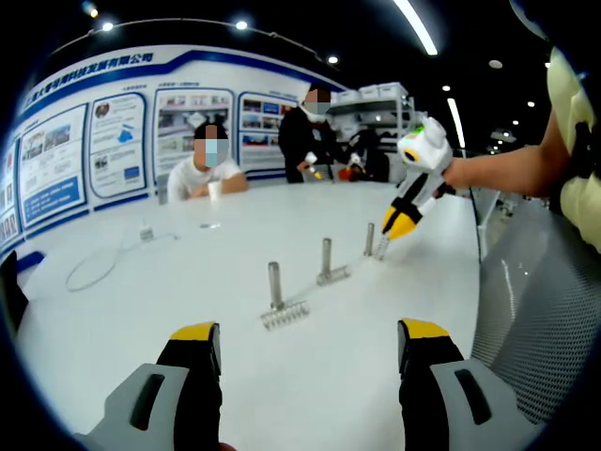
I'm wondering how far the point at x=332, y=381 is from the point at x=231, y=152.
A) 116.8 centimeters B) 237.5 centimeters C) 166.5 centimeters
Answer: B
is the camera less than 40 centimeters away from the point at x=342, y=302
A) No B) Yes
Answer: B
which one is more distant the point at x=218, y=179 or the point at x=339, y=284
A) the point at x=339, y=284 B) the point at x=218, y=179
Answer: B
